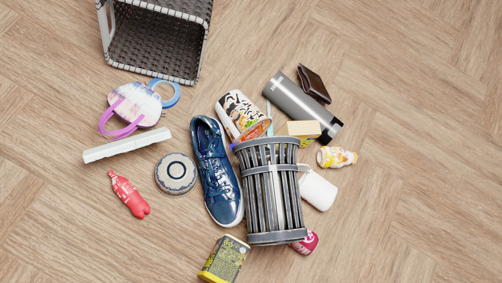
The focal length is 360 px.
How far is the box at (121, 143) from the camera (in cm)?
86.0
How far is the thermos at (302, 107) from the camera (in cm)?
102.7
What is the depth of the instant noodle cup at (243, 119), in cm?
96.4
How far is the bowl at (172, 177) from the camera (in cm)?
90.3
